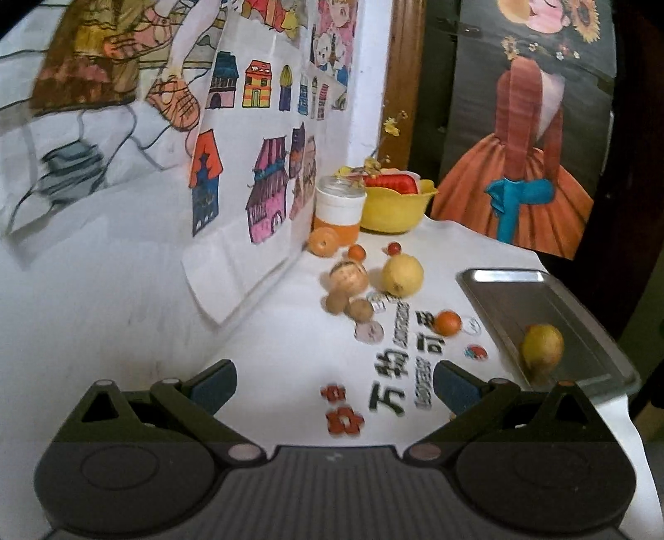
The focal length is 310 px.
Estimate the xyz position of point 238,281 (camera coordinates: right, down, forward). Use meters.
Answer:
(-0.091, -0.007, 0.283)

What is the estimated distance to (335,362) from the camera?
0.291 m

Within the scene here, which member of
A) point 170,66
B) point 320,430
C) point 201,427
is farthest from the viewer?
point 320,430

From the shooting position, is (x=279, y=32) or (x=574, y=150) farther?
(x=574, y=150)

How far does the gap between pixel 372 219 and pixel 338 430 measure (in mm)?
421

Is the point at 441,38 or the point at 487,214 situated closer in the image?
the point at 441,38

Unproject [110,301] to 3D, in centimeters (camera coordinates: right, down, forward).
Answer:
(-13.4, 0.8, 14.9)

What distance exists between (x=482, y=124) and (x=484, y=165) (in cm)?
13.3

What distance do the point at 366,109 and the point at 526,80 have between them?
1.832ft

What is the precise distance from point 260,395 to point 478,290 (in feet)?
1.177

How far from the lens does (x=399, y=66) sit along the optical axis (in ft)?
1.848

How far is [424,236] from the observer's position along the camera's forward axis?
0.611 meters

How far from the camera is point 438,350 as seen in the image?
1.053 ft

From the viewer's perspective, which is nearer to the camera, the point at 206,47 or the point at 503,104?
the point at 206,47

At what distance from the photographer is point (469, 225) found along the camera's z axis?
3.068 feet

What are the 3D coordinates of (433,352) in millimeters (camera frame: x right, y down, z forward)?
(106, 69, 316)

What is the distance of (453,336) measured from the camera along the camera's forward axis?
0.345 m

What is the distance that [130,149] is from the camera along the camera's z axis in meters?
0.136

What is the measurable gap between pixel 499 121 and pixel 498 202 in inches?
10.43

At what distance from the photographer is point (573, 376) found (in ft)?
0.926

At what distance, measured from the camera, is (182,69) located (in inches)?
5.71

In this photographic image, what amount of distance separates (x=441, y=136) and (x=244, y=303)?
799mm

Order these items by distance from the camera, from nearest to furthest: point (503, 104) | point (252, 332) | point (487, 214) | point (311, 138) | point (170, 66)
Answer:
point (170, 66), point (252, 332), point (311, 138), point (503, 104), point (487, 214)
